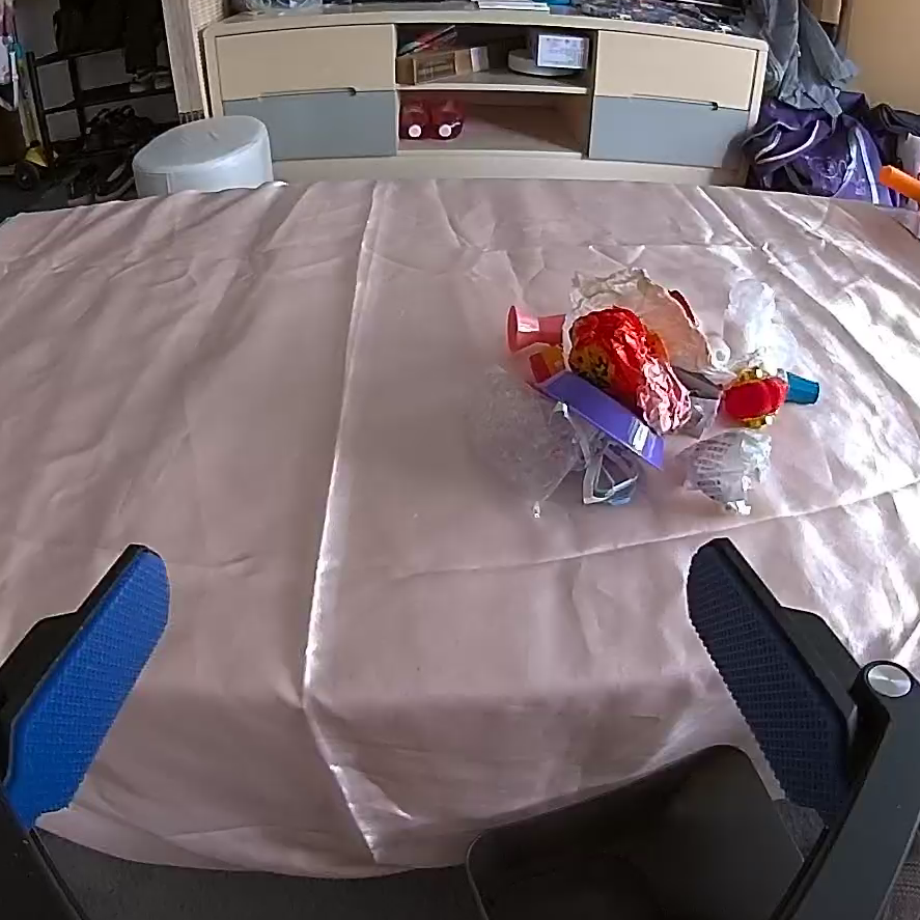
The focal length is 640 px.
What's the z-distance of the white stool at <215, 151> from the camera? Answer in inches. Digits only.
=> 48.6
Please, the length of the red wrapper at <618, 353>? Answer in inches. Digits only.
=> 2.6
Let me check the distance from the red wrapper at <618, 353> to the white stool at <215, 151>. Answer in inches. Digits only.
=> 46.7
